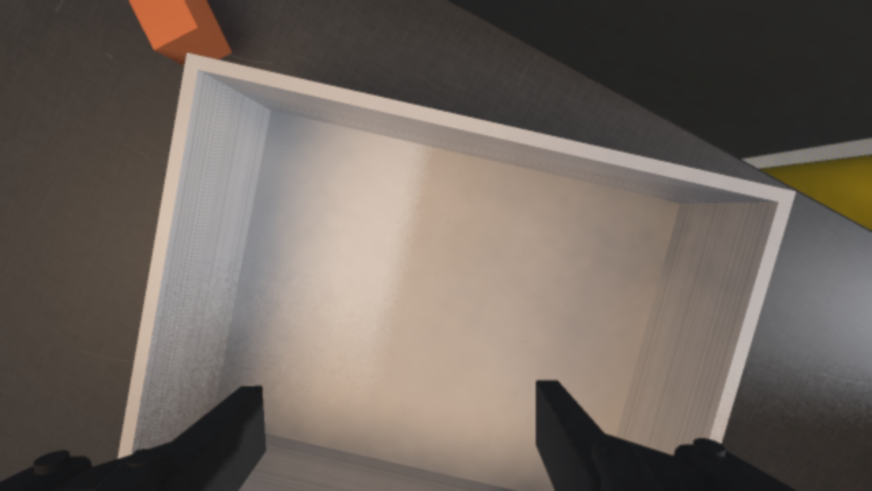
Operator: Please report the left/right offset of the block at (181, 29) from the gripper. In centimeters, please. No need to be exact. Number only. Use signs: + is right.
Robot: -13
Operator: the depth at the bin at (433, 287), in centimeters? No need to be exact. Number only.
Robot: 29
Operator: up or down in the picture so the gripper points at the block at (181, 29)
Robot: up
Operator: Robot, how far are your fingertips from the spot at pixel (427, 246), in centimeters? No need to be exact. Number only.
Robot: 18
Operator: Distance and direction, both horizontal and vertical, from the gripper's aim to the spot at pixel (192, 172), in centimeters? No need to be exact. Number only. Use signs: + is right and down.
Robot: -11, -7
